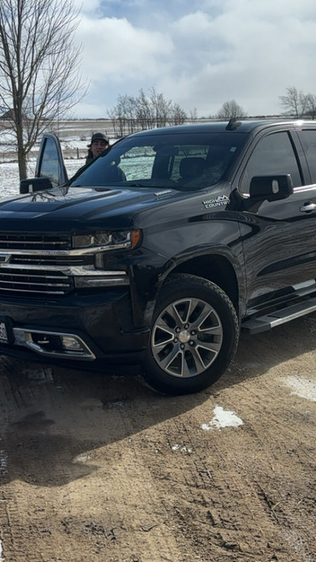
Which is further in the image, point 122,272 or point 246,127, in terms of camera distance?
point 246,127

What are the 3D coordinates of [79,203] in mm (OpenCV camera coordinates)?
(-527, -523, 4249)

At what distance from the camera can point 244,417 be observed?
397 cm

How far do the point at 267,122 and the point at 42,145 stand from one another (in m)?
3.16

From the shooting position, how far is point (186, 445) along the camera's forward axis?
3.64 metres

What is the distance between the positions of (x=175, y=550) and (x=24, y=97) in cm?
1246

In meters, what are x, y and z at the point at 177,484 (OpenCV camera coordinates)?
(0.10, 1.03, 3.24)

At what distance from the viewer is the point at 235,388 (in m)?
4.46

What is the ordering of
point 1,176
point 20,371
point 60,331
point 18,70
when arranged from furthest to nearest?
1. point 1,176
2. point 18,70
3. point 20,371
4. point 60,331

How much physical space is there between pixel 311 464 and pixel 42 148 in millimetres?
5288

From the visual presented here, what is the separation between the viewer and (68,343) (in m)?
3.87

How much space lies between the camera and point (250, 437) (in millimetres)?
3697

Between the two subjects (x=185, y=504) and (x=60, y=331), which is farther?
(x=60, y=331)

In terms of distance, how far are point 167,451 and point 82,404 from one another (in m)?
0.89

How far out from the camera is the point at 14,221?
13.5 feet

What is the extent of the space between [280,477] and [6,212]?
248 centimetres

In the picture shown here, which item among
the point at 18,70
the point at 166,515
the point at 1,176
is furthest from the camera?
the point at 1,176

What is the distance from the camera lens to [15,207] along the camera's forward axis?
4.42 metres

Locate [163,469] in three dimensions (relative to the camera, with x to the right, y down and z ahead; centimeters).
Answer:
(3, 101, 340)

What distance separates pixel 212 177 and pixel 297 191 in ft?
2.85

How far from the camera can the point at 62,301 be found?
391 centimetres

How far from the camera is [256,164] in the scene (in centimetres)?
487
